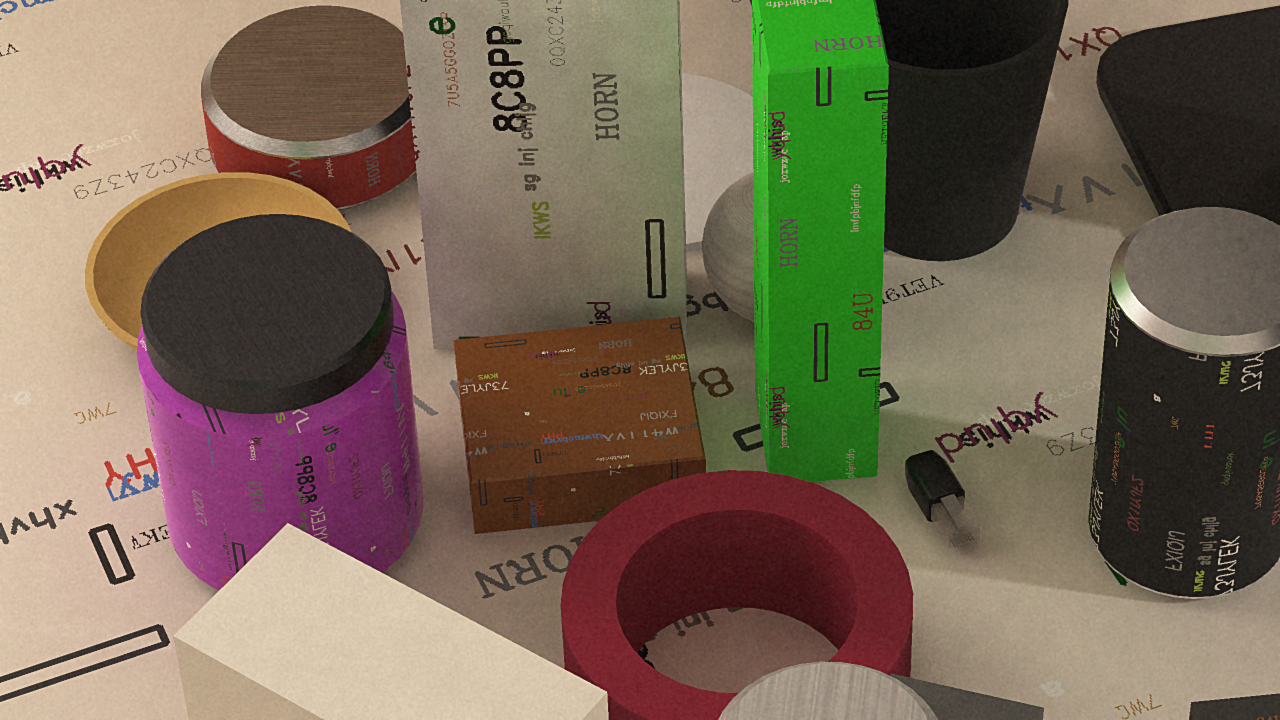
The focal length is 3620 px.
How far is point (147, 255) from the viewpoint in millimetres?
1310

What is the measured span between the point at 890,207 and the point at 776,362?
12.5 centimetres

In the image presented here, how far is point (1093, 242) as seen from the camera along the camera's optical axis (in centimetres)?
131.4

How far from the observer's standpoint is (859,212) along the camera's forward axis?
1.147 metres

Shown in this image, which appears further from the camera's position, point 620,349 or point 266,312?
point 620,349

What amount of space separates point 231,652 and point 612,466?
0.168 meters

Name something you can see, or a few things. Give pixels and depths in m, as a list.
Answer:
- cup [962,118]: 1.248 m

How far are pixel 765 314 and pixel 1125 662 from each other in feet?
0.534

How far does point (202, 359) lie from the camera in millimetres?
1135

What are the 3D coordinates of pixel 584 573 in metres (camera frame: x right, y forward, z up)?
(-0.018, 1.145, -0.068)

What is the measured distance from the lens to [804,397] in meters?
1.204

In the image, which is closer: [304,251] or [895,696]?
[895,696]

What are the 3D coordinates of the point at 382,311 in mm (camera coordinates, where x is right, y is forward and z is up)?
(-82, 1149, 15)

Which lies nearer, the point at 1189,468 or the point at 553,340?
the point at 1189,468

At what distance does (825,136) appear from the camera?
3.682 ft

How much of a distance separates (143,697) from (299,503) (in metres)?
0.084

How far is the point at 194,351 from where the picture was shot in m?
1.138

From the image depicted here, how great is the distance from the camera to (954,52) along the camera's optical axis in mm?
1320
